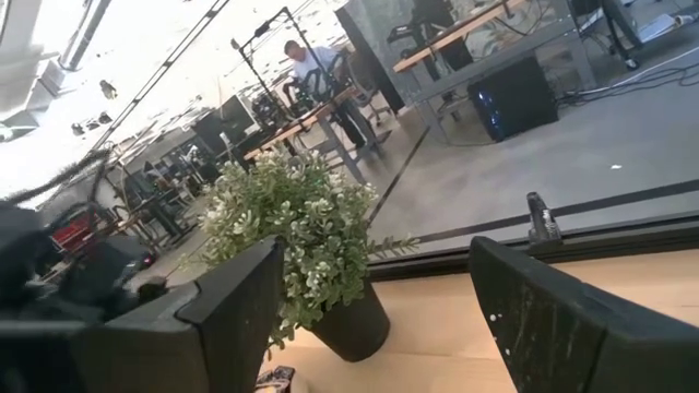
Q: The potted plant seen at (x=292, y=201) on the left side of the tool? Write 1 for yes and 0 for no.
A: 1
Q: how far forward along the gripper's axis is the potted plant seen at (x=292, y=201) relative to the finger tips
Tell me briefly.
A: Around 174 mm to go.
